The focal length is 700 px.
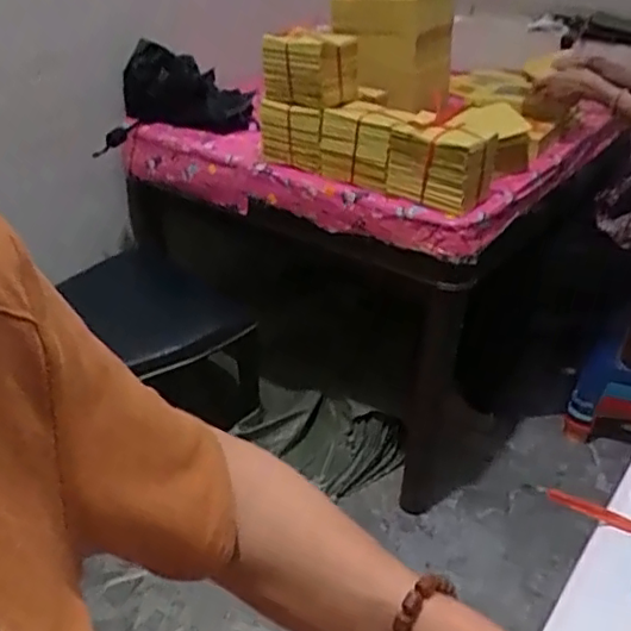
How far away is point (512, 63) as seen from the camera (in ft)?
7.643

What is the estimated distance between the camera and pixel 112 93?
1.816 metres

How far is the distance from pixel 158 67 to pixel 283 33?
0.431m

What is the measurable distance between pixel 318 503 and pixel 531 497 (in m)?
1.720

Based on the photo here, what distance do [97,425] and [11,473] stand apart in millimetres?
52

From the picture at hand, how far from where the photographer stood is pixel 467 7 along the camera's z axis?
226.5cm

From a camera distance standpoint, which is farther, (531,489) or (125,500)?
(531,489)

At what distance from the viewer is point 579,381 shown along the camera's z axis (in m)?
2.101

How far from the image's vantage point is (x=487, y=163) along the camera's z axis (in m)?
1.352

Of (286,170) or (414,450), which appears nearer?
(286,170)

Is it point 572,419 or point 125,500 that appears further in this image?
point 572,419

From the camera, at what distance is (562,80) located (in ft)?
5.345

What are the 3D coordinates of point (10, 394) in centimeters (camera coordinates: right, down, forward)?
(-9.4, 2.4, 21.1)

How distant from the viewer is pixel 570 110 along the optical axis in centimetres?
172.8

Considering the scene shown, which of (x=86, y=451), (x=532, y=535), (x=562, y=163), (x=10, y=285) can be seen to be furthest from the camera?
(x=532, y=535)

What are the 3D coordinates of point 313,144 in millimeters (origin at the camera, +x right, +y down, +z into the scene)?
(-4, -368, 1494)

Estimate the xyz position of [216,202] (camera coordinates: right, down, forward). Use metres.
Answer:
(-0.238, -0.269, 1.652)

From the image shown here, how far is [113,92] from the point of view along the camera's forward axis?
1816 mm

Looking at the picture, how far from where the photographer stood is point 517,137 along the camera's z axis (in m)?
1.468

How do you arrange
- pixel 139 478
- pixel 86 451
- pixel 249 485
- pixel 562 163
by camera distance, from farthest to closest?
pixel 562 163
pixel 249 485
pixel 139 478
pixel 86 451

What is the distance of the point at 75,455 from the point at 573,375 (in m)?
2.069

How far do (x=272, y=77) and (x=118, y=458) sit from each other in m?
1.354

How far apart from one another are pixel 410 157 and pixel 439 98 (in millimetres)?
274
